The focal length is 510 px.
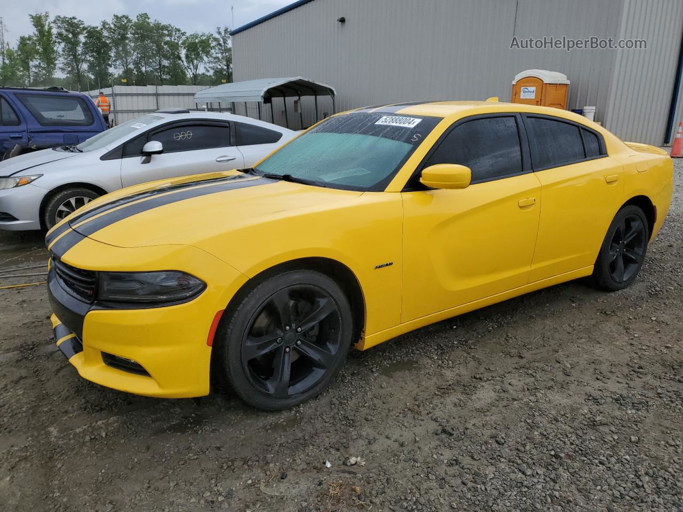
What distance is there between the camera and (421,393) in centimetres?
289

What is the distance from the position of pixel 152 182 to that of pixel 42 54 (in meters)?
63.6

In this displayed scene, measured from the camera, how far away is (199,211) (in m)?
2.62

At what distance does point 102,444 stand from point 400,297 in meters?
1.68

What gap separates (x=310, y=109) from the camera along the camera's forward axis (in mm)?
20141

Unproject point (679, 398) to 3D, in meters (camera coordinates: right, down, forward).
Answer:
(1.85, 0.78, 2.81)

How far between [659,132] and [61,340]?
1209 cm

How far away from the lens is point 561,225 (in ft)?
11.9

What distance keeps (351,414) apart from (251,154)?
4.43 m

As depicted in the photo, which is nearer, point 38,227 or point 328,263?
point 328,263

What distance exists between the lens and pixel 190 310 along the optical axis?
225 cm

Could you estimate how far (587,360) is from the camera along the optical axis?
3258 mm

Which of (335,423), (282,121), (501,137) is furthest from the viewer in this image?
(282,121)

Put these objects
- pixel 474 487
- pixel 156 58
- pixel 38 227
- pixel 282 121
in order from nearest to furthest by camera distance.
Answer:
pixel 474 487
pixel 38 227
pixel 282 121
pixel 156 58

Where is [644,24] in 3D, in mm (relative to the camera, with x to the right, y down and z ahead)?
(5781, -4426, 9828)

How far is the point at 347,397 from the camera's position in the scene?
2832mm

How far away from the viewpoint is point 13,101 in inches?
293

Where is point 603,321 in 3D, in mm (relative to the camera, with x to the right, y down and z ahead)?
(1948, 491, 3832)

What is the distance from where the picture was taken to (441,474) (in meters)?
2.25

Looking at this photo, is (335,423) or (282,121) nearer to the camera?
(335,423)

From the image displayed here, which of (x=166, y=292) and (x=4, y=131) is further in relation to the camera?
(x=4, y=131)

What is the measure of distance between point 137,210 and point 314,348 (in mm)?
1193

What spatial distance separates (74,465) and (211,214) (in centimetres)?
129
